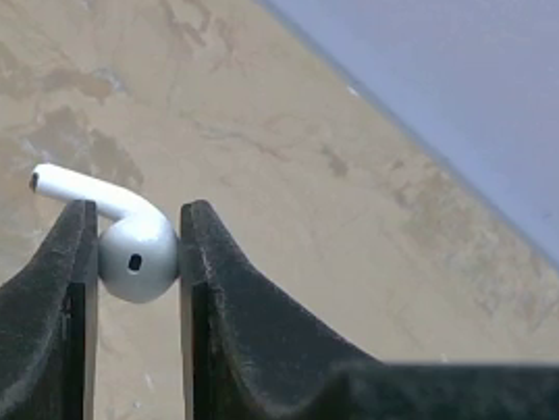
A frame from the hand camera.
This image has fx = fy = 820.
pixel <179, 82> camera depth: 46.3 centimeters.
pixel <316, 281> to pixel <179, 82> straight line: 13.6 centimeters.
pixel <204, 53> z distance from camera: 48.5 centimeters.
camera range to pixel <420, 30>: 56.1 centimeters.
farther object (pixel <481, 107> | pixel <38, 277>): Pixel <481, 107>.
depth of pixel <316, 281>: 47.1 centimeters.
